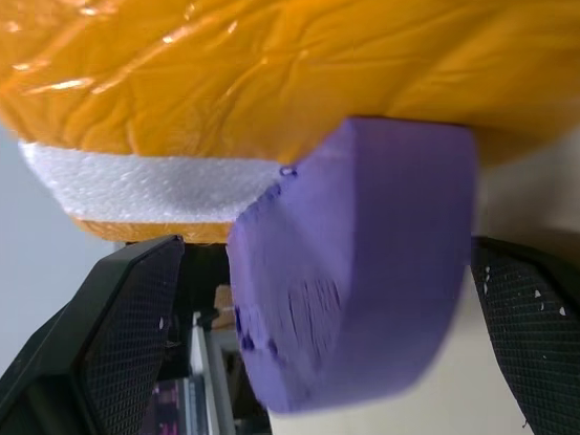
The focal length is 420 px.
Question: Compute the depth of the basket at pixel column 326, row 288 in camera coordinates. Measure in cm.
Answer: can't see any basket

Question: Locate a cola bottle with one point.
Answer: not in frame

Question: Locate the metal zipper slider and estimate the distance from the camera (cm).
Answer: not in this picture

